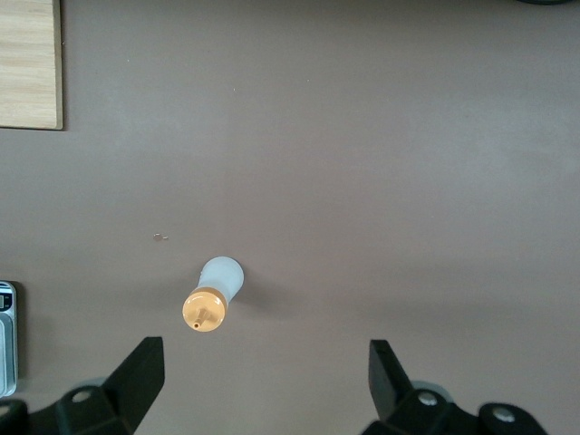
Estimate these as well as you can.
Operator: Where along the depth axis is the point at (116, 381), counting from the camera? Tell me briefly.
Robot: Looks like 115 mm.
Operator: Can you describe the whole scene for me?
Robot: The camera looks at a plain greyish surface that is mostly empty, with a small whitish bottle with an orange top near the middle. A pale wooden piece sits in the top left corner, and part of a silver and blue-grey object shows at the left edge. Two black gripper fingers reach in from the bottom.
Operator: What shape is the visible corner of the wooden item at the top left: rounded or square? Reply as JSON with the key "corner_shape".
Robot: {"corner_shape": "square"}
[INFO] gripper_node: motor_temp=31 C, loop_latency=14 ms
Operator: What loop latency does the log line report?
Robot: 14 ms
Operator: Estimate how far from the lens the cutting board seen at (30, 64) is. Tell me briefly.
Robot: That's 546 mm.
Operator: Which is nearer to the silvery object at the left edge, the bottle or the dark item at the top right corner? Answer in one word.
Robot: Bottle
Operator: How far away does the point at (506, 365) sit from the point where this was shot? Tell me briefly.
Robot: Depth: 612 mm.
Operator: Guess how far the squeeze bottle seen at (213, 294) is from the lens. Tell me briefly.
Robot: 438 mm or so.
